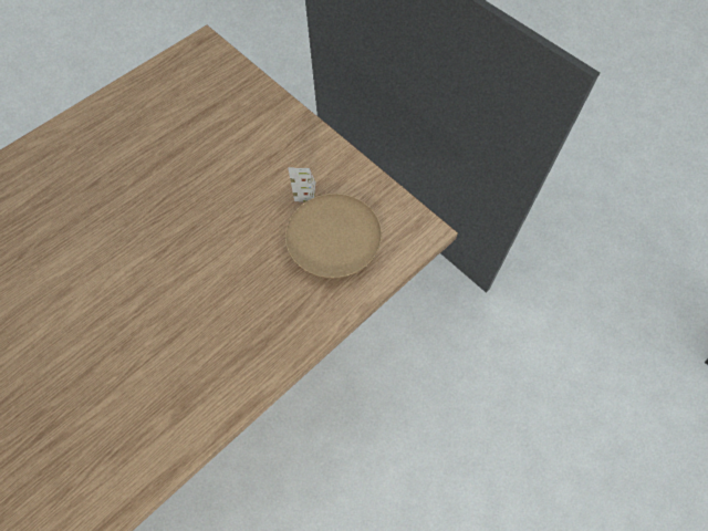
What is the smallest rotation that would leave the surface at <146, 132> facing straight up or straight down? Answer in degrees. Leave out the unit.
0
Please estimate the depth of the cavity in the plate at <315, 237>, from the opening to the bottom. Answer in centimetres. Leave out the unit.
2.2
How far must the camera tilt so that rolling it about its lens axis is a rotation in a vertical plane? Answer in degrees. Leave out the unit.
63
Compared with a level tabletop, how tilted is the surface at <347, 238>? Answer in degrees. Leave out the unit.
0
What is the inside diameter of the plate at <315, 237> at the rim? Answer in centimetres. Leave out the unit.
19.8
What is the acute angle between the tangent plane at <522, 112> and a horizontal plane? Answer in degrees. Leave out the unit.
90
